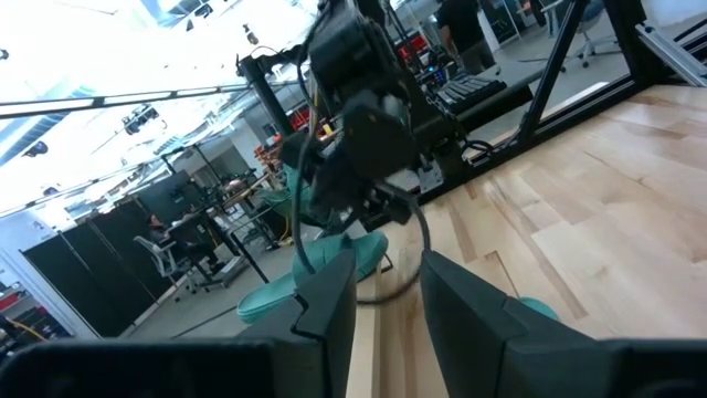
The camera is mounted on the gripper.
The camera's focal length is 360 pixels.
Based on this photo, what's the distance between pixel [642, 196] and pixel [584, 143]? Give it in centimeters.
19.5 cm.

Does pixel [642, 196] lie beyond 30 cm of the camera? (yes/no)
Yes.

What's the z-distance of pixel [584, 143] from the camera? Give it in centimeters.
55.7 cm.

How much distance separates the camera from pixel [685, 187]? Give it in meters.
0.363 m.

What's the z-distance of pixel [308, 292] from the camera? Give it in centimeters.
7.5 cm.

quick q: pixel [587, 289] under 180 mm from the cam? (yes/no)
No.

